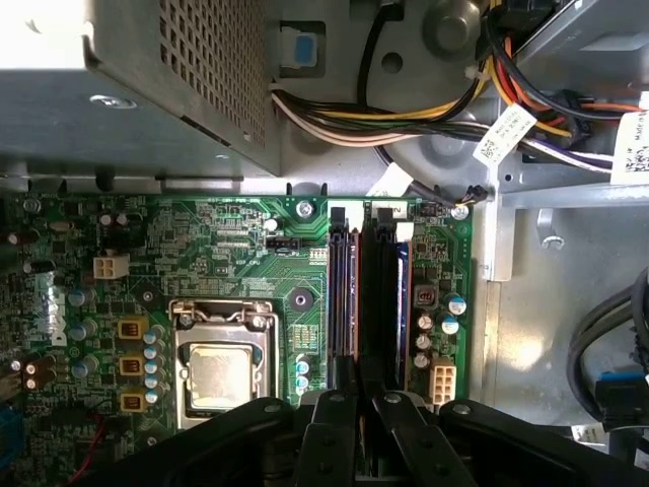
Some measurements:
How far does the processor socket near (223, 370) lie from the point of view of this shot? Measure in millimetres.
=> Looks like 192 millimetres.
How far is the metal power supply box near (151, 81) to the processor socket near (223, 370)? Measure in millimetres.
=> roughly 158 millimetres
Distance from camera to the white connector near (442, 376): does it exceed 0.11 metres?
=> Yes
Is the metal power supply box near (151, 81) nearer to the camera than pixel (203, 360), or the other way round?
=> Closer: the metal power supply box near (151, 81)
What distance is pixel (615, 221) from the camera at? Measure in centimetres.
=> Approximately 20.1 centimetres.
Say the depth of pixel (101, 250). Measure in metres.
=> Pixel (101, 250) sits about 0.193 metres away.
